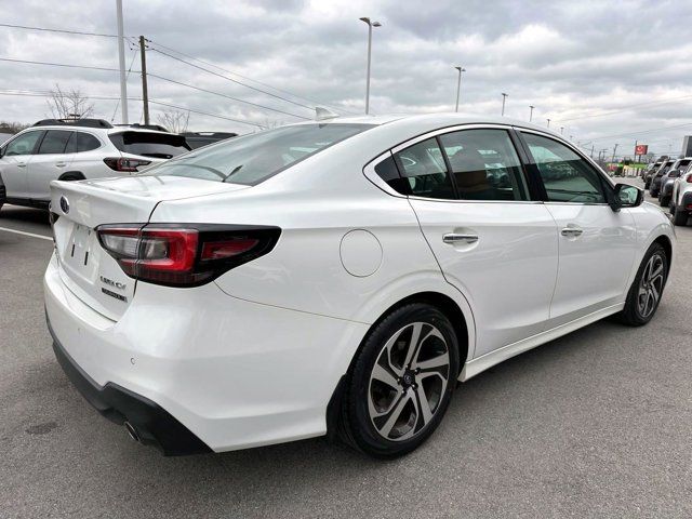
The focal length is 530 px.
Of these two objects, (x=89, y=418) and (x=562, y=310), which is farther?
(x=562, y=310)

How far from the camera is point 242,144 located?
9.87 feet

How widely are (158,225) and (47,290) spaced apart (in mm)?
1185

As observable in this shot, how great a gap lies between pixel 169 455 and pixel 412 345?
113 cm

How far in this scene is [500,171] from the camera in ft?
9.83

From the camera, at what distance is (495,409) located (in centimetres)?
301

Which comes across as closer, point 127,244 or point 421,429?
point 127,244

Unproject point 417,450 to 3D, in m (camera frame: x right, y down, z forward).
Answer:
(0.35, 0.93, 2.60)

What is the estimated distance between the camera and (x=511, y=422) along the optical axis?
287 centimetres

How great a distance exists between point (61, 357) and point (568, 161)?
3.21 meters

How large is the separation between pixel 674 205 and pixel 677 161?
27.5 feet

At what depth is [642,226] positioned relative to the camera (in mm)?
4059

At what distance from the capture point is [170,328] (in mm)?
1816

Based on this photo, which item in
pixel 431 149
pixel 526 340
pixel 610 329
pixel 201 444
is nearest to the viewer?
pixel 201 444

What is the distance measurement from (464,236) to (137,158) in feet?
22.6

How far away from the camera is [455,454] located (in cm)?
256

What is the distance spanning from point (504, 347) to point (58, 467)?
232 cm

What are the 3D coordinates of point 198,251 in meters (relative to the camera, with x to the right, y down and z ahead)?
(-0.50, -0.03, 1.80)

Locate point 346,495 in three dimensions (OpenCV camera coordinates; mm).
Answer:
(2, 1001, 2258)

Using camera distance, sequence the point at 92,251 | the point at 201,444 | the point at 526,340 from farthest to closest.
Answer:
the point at 526,340 → the point at 92,251 → the point at 201,444

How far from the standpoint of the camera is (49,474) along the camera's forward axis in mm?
2344

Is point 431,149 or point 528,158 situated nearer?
point 431,149

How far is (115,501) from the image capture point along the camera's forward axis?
2189 mm
